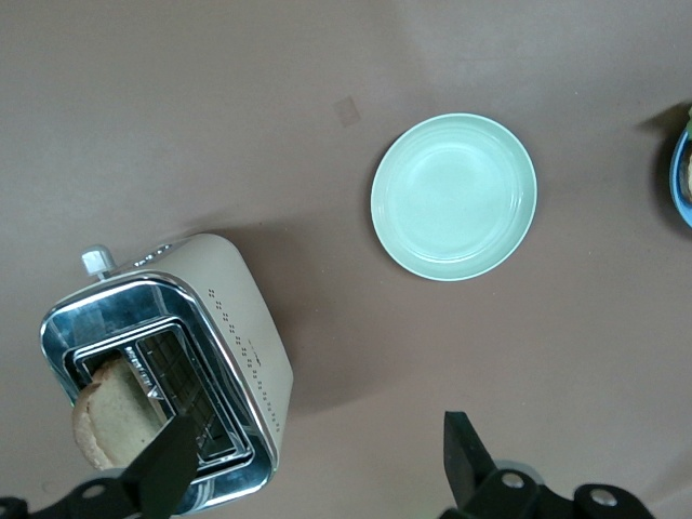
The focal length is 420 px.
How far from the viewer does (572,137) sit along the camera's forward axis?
505mm

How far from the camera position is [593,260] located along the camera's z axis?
0.550 meters

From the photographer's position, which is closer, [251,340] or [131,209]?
[251,340]

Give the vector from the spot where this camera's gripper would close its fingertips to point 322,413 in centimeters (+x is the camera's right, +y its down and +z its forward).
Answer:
(-2.8, 15.2, 43.6)

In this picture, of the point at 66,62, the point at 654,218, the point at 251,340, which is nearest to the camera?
the point at 251,340

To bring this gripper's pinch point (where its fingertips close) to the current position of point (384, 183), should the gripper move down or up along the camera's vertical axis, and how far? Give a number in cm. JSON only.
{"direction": "up", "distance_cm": 15.8}

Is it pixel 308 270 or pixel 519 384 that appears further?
pixel 519 384

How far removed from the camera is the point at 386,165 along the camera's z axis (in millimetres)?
491

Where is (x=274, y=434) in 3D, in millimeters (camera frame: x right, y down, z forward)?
(-75, 169, 414)

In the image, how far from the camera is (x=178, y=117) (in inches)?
18.97

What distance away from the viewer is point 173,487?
5.08 inches

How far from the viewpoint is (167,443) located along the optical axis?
0.127m

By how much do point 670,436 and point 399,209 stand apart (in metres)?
0.554

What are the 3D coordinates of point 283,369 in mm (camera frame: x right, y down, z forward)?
(-80, 129, 514)

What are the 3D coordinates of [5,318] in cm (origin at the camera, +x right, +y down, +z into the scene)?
(-44.7, 7.1, 54.1)

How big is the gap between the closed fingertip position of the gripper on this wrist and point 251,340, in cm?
28.4

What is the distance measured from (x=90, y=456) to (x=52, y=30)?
1.447 feet

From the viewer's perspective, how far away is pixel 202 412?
16.01 inches

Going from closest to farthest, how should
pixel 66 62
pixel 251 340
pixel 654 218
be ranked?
1. pixel 251 340
2. pixel 66 62
3. pixel 654 218

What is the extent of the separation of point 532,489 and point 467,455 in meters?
0.021

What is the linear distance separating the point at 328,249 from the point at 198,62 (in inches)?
10.26

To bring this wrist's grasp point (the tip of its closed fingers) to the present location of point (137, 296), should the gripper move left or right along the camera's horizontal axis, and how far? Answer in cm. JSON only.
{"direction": "left", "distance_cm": 16.6}

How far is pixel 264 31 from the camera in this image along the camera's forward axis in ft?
1.512

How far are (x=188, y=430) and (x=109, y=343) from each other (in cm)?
26.4

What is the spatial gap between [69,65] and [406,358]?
1.766 ft

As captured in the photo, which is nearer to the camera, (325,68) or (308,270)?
(325,68)

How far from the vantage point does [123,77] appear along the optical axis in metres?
0.468
